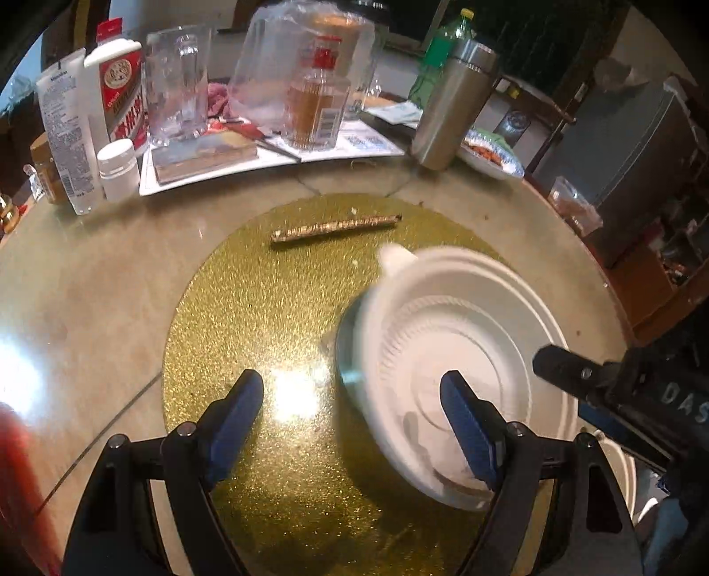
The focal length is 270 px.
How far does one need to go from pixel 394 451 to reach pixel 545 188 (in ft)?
2.486

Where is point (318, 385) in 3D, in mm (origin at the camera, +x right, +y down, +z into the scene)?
(-19, 49, 150)

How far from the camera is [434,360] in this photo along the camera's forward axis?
0.554ft

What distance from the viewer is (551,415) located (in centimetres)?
13.1

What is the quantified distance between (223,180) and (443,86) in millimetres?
279

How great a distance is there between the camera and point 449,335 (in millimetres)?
179

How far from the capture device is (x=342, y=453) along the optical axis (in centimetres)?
13.2

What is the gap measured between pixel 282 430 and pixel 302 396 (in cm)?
2.3

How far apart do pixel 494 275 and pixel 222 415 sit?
0.171 meters

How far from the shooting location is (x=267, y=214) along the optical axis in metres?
0.209

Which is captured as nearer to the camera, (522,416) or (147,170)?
(522,416)

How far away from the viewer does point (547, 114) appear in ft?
2.603

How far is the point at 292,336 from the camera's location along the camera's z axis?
161mm

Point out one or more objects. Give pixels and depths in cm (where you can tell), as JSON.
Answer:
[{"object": "gold mat", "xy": [266, 310], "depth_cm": 16.6}, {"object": "steel flask", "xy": [452, 107], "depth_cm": 25.4}, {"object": "table", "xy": [89, 288]}, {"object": "thin gold stick", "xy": [335, 227], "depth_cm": 20.9}]

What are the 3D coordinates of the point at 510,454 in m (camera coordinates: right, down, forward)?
(0.047, 0.046, 0.062)

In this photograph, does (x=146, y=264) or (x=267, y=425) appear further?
(x=146, y=264)

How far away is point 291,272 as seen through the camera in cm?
18.5

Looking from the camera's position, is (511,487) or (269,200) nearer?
(511,487)
